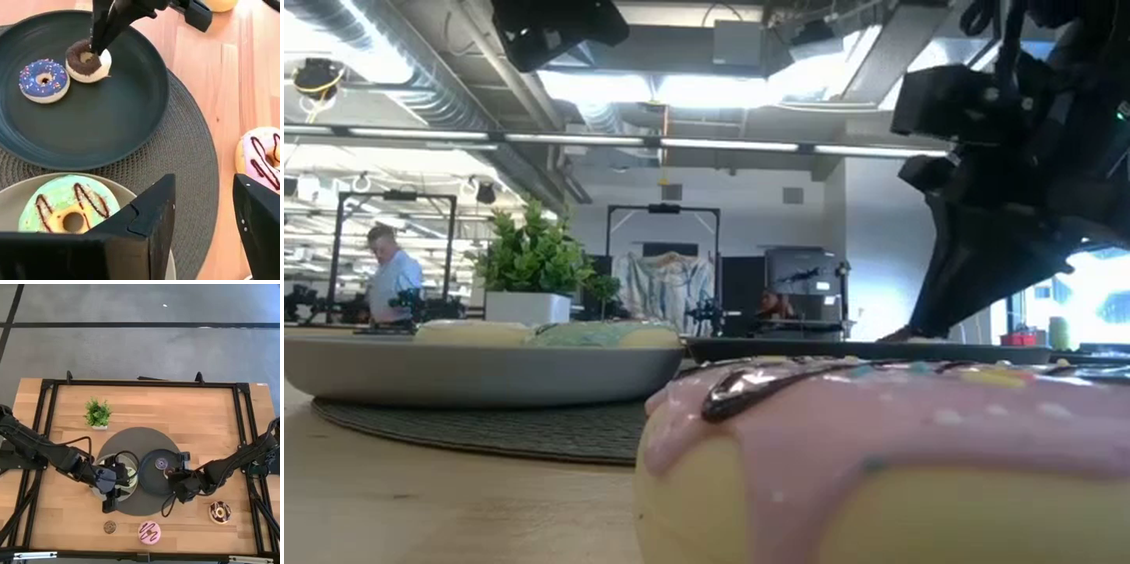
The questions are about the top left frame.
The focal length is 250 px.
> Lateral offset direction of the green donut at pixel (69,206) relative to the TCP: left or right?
The lateral correction needed for the green donut at pixel (69,206) is to the left.
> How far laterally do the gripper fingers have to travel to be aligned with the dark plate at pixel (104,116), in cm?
Centering the tool tip on the dark plate at pixel (104,116) calls for a sideways translation of 9.2cm left.
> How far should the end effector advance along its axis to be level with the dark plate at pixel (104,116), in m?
Projected onto the approach axis, the distance from the fingertips to the dark plate at pixel (104,116) comes to 0.180m.
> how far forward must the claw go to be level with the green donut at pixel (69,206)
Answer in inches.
The approach-axis offset between the TCP and the green donut at pixel (69,206) is 3.3in.
